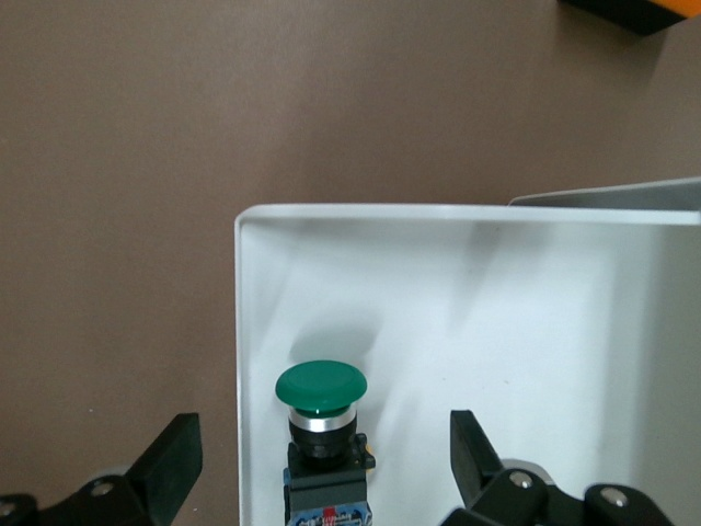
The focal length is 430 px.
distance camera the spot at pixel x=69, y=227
Roughly 246 mm.
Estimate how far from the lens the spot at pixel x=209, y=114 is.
Roughly 252 mm.
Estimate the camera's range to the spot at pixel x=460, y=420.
Roughly 139 mm.
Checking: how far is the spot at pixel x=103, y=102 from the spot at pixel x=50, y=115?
Roughly 29 mm.
